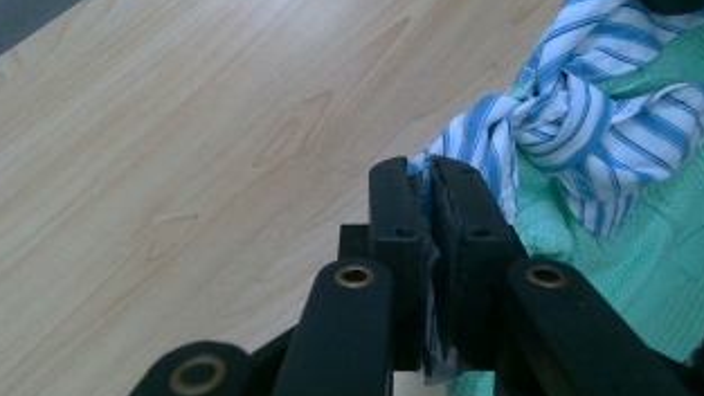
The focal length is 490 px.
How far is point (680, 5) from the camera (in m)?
0.13
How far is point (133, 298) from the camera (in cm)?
22.8
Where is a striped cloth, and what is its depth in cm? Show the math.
Location: (608, 142)
Endpoints: (537, 44), (676, 169)
Size in the image = √((676 - 537)² + (169 - 44)²) = 187 px
Real size ≈ 5.3 cm
Depth = focal length · real size / size in the image = 490 · 5.3 / 187 = 13.9 cm
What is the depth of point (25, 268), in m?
0.24
